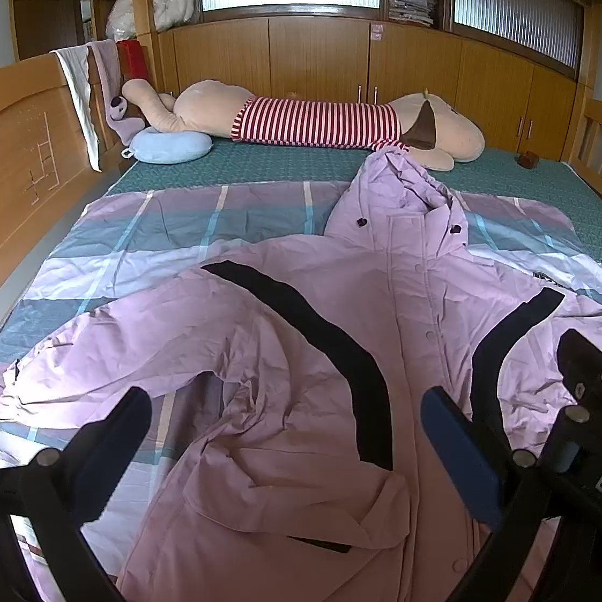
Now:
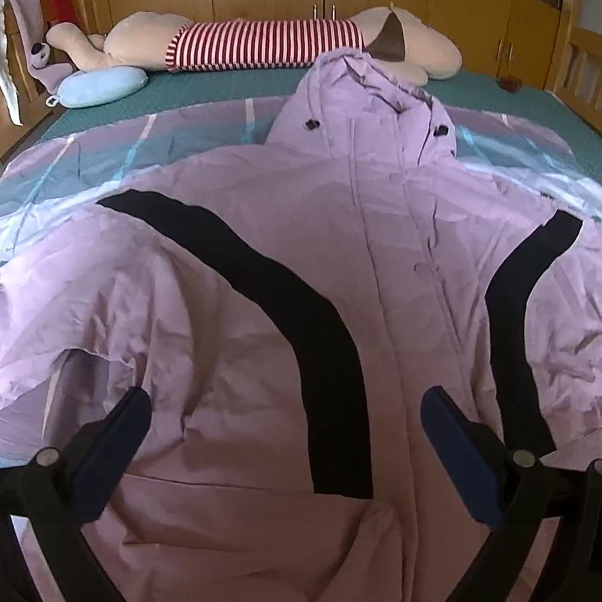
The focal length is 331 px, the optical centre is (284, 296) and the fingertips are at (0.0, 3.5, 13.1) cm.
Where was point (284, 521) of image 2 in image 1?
[344, 474]
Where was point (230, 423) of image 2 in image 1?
[311, 421]
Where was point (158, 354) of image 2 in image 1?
[268, 379]
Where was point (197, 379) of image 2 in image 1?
[291, 395]
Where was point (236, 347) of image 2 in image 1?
[312, 379]
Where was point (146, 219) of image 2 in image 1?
[249, 289]
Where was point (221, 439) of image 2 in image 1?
[306, 430]
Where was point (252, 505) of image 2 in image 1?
[325, 464]
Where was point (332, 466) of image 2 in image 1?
[370, 451]
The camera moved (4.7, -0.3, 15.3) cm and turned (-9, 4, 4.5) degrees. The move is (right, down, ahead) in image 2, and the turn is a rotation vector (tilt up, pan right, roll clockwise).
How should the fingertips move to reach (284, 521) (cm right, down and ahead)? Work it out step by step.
Match in image 1: (344, 474)
Lens distortion: significant, but it mostly cancels in the depth
Corrected for the turn = (344, 474) rotated by (9, -4, -4.5) degrees = (328, 406)
Shift in y = 406 − 521 = -115 px
Pixels from centre = 406 − 296 = 110 px
Depth = (focal length × move down − pixels from centre × move ahead) ÷ shift = (331 × (-0.3) − 110 × 15.3) ÷ (-115) = (-99.3 − 1683) ÷ (-115) = -1782.3 ÷ (-115) = 15.5 cm
Right of the camera ≈ 0.0 cm
Down from the camera ≈ 12.7 cm
Offset = (right, down, depth) − fingertips = (0.0, 12.7, 15.5) − (0.0, 3.5, 13.1) = (0.0, 9.2, 2.4) cm
Between the fingers? no
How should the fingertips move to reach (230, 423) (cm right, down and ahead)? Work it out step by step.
Match in image 1: (311, 421)
Lens distortion: too large to triangulate
Estimated depth ≈ 19.1 cm
Right of the camera ≈ -3.4 cm
Down from the camera ≈ 7.8 cm
Offset = (right, down, depth) − fingertips = (-3.4, 7.8, 19.1) − (0.0, 3.5, 13.1) = (-3.4, 4.3, 6.0) cm
Between the fingers? no
